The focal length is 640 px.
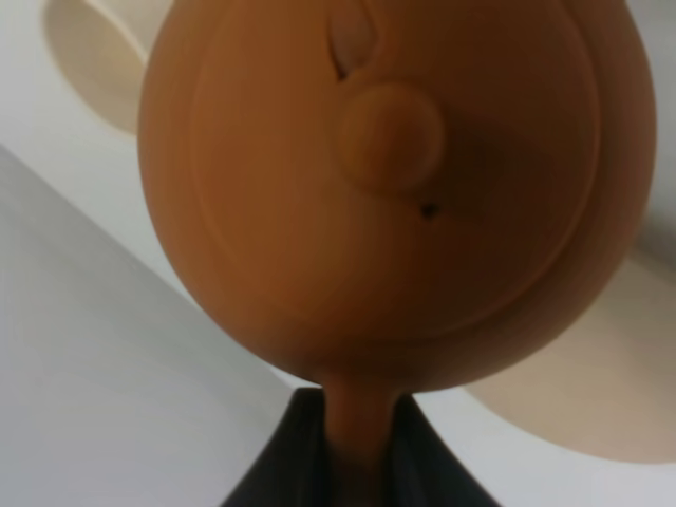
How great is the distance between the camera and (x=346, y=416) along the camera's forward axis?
0.10 metres

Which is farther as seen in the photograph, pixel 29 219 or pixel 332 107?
pixel 29 219

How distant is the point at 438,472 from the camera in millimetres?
80

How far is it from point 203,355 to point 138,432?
0.06 meters

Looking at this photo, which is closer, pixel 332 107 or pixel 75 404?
pixel 332 107

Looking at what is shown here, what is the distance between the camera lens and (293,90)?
0.09m

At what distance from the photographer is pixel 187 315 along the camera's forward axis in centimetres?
42.8

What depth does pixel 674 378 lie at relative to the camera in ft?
0.71

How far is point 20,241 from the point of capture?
42.3 centimetres

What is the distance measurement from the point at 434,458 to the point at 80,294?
1.254 feet

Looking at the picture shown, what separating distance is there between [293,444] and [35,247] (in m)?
0.39

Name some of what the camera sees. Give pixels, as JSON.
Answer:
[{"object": "teapot", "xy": [391, 180]}]

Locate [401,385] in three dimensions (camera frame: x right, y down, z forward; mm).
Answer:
(10, 20, 96)

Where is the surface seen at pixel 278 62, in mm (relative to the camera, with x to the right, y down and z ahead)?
(-8, -25, 88)

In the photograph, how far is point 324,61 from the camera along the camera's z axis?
0.283ft

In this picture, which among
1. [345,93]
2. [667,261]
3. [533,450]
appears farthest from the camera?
[533,450]

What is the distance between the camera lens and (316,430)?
3.61 inches

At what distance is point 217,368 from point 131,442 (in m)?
0.07
